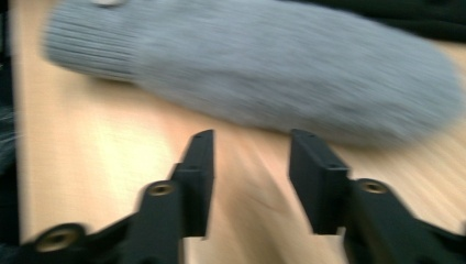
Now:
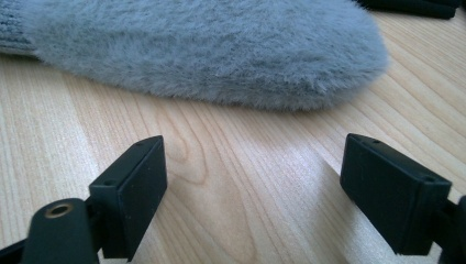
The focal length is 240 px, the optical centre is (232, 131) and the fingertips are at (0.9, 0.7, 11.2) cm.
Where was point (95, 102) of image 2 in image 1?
[179, 125]
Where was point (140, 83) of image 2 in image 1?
[224, 113]
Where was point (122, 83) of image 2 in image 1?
[207, 111]
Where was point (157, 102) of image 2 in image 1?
[236, 130]
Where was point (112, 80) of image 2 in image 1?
[199, 109]
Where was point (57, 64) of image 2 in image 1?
[154, 92]
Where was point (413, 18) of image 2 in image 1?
out of view
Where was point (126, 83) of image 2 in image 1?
[211, 112]
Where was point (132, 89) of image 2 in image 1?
[215, 117]
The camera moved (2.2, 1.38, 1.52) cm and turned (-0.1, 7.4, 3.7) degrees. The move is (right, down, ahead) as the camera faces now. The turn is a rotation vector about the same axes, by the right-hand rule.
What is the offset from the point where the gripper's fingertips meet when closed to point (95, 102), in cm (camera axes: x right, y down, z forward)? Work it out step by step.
In image 1: (179, 125)
Lens distortion: small
Without the rotation = (179, 125) rotated by (0.1, -7.4, -3.7) degrees = (145, 129)
Shift in x = 145 - 95 = 50 px
Pixels from centre = 145 - 232 = -87 px
Depth = (focal length · move right - pixels from centre · move ahead) / shift = (240 · 2.2 - (-87) · 1.52) / 50 = (528 - (-132.24)) / 50 = 660.24 / 50 = 13.2 cm
Right of the camera = (x - centre x) · depth / focal length = (95 - 232) · 13.2 / 240 = -7.5 cm
Down from the camera = (y - centre y) · depth / focal length = (102 - 131) · 13.2 / 240 = -1.6 cm
From the fingertips = (right, down, depth) - fingertips = (-7.5, -1.6, 13.2) - (0.9, 0.7, 11.2) = (-8.4, -2.3, 2.0) cm
Is that point where the fingertips would close? no
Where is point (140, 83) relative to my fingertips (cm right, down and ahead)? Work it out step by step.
In image 1: (224, 113)
Lens distortion: small
Without the rotation = (224, 113) rotated by (0.1, -7.4, -3.7) degrees = (191, 114)
Shift in x = 191 - 140 = 51 px
Pixels from centre = 191 - 232 = -41 px
Depth = (focal length · move right - pixels from centre · move ahead) / shift = (240 · 2.2 - (-41) · 1.52) / 51 = (528 - (-62.32)) / 51 = 590.32 / 51 = 11.6 cm
Right of the camera = (x - centre x) · depth / focal length = (140 - 232) · 11.6 / 240 = -4.4 cm
Down from the camera = (y - centre y) · depth / focal length = (83 - 131) · 11.6 / 240 = -2.3 cm
From the fingertips = (right, down, depth) - fingertips = (-4.4, -2.3, 11.6) - (0.9, 0.7, 11.2) = (-5.3, -3.0, 0.4) cm
Is that point where the fingertips would close? no
